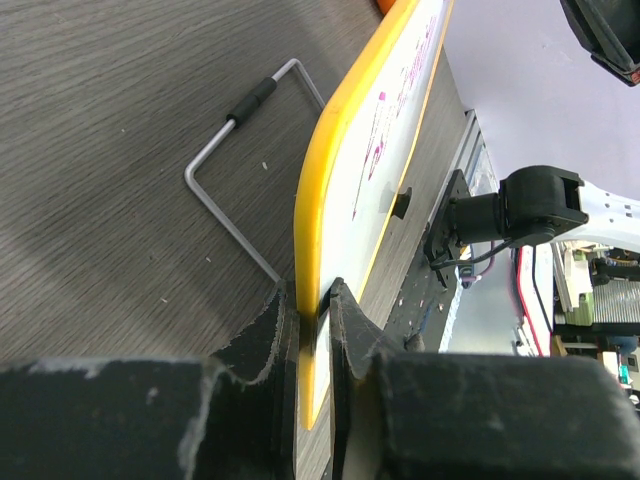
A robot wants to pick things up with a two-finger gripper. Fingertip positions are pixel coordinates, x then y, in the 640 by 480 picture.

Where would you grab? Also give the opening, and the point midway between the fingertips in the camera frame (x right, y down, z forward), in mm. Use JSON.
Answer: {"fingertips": [[225, 69], [268, 137]], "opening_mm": 50, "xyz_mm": [-48, -91, 259]}

